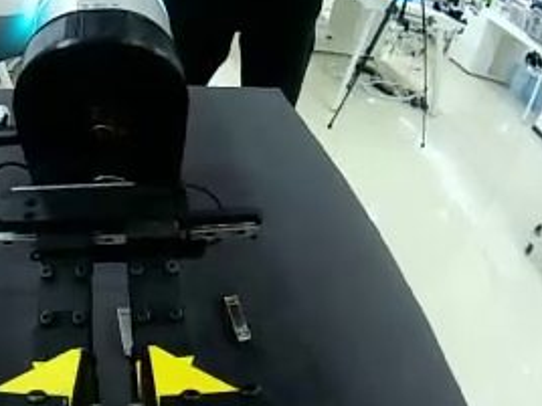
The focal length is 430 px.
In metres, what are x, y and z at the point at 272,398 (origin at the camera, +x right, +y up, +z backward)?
(0.011, -0.181, -0.373)

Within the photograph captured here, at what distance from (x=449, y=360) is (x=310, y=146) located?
48.70 inches

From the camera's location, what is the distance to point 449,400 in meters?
0.418

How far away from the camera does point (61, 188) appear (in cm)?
16.3

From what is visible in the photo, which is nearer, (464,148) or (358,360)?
(358,360)

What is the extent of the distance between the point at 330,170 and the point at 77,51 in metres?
0.552

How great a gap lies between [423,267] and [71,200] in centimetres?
184.2

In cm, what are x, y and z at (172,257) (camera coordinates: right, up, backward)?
(-4.0, -2.3, -17.3)

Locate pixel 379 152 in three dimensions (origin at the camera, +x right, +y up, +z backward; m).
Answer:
(0.635, 0.279, -2.406)

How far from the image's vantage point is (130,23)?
13.6 cm

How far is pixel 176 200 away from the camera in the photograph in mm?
178

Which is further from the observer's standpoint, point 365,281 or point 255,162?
point 255,162

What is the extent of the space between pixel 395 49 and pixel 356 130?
1805 millimetres

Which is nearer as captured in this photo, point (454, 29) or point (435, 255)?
point (435, 255)

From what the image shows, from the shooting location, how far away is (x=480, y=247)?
2044 millimetres

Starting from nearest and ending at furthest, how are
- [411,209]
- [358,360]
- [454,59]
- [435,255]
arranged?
[358,360], [435,255], [411,209], [454,59]

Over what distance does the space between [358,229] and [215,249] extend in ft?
0.680

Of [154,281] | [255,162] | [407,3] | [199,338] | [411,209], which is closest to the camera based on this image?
[154,281]

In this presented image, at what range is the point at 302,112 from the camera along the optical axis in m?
2.492

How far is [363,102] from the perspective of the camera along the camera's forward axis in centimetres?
283.0

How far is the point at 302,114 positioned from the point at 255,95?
1.744 m

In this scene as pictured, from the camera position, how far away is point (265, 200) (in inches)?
22.21

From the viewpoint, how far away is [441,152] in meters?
2.654
